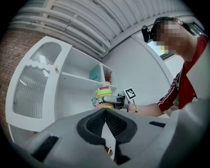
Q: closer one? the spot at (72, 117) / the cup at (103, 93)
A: The spot at (72, 117).
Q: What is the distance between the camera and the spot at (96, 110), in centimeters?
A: Around 9.5 centimeters.
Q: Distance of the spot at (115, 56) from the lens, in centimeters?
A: Around 112.6 centimeters.
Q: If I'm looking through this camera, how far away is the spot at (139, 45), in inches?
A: Around 30.0 inches.
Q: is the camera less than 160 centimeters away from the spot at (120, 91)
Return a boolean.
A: True
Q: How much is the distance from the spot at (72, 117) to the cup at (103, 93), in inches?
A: Around 7.2 inches.
